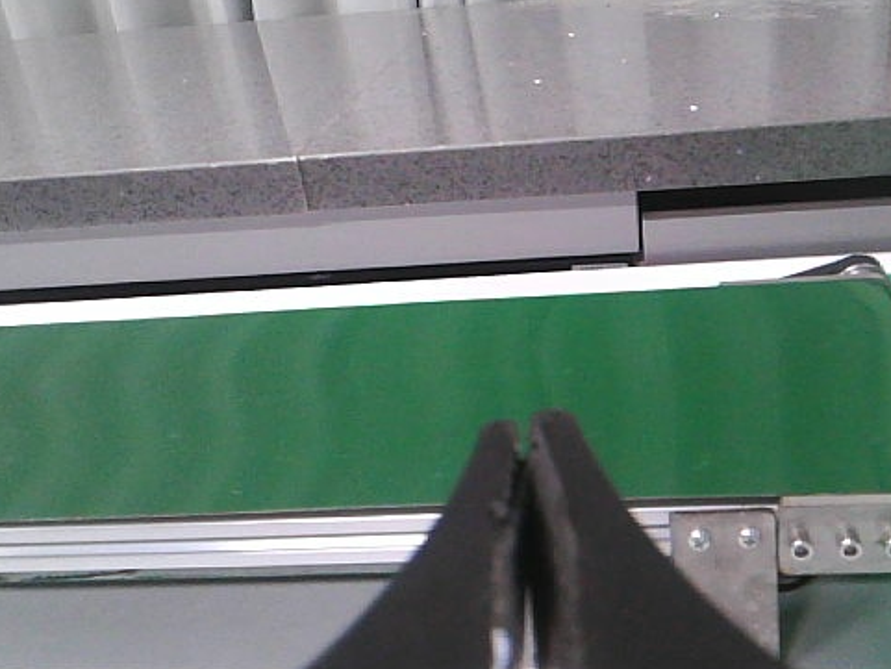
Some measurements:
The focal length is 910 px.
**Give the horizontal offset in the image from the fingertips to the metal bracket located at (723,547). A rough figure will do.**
Right: 0.06 m

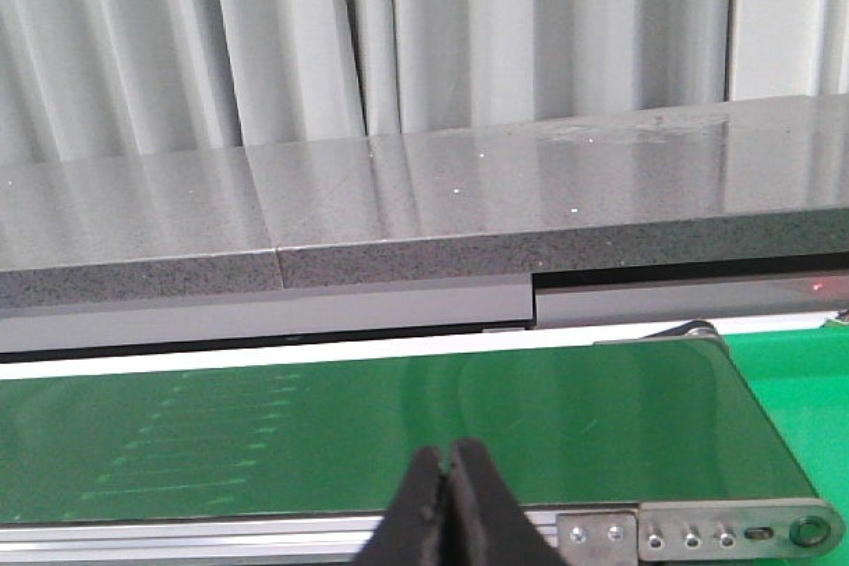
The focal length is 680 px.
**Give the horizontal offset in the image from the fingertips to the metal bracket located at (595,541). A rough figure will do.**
Right: 0.06 m

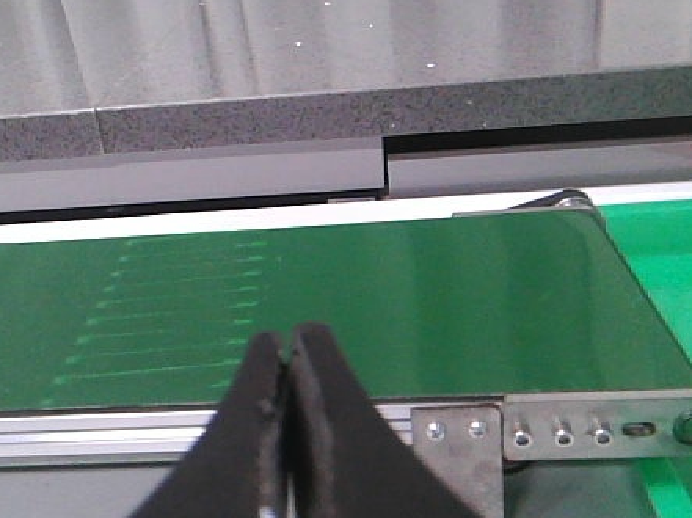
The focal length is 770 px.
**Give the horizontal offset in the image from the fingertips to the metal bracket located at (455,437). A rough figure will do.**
Right: 0.06 m

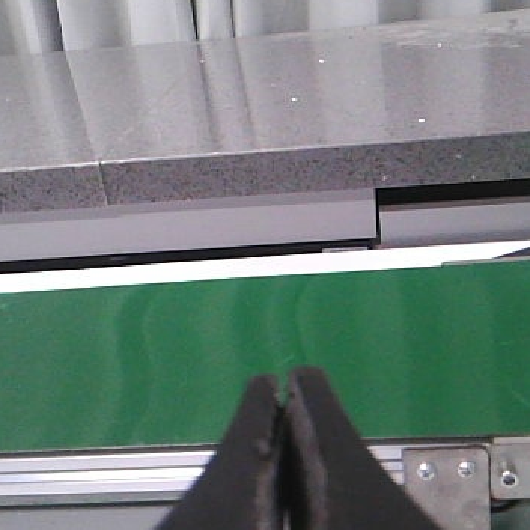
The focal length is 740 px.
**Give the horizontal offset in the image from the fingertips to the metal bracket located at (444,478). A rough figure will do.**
Right: 0.06 m

